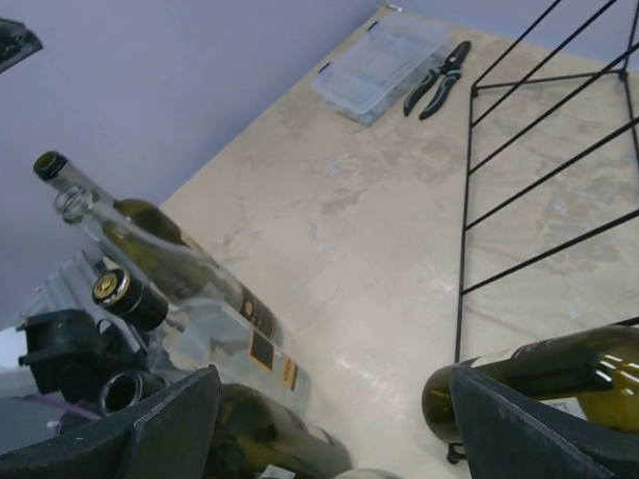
**I need the width of the black gold-printed cap near <124, 297>.**
2.7 centimetres

**Tell me the actual length of the black gold-printed cap near <124, 297>.**
5.2 centimetres

**Let me check the distance from the dark bottle near <604, 373> to the black gold-printed cap near <124, 297>.**
30.7 centimetres

